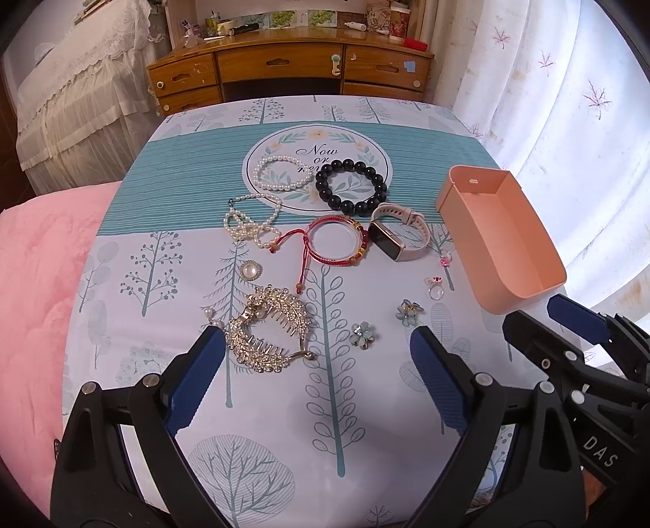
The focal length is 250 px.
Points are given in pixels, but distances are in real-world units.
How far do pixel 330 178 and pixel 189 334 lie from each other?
26.5 cm

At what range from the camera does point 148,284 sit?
243mm

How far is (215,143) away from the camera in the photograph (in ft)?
1.270

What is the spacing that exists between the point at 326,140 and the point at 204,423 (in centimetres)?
42.6

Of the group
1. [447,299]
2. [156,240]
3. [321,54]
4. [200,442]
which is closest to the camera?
[200,442]

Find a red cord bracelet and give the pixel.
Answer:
(337, 243)

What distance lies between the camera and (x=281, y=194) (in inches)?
12.47

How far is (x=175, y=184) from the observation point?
13.05 inches

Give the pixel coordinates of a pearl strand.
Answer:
(250, 221)

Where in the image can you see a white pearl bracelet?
[281,174]

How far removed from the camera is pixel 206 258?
0.864 ft

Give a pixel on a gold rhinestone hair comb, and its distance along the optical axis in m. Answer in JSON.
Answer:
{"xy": [266, 327], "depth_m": 0.226}

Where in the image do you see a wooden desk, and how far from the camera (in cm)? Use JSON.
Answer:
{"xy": [293, 69], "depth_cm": 89.3}

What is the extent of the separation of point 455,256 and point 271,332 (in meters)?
0.226

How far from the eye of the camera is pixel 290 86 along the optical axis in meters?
0.963

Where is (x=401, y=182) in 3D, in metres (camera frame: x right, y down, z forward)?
(0.120, -0.107, 0.335)

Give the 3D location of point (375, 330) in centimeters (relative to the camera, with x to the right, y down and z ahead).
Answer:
(5.4, 7.0, 22.6)

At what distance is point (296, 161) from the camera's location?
0.346 meters

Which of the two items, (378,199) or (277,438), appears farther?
(378,199)

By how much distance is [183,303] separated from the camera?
0.769 ft

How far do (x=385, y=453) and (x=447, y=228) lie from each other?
27.0 centimetres

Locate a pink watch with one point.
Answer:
[400,232]

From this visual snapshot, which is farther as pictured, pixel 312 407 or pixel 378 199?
pixel 378 199
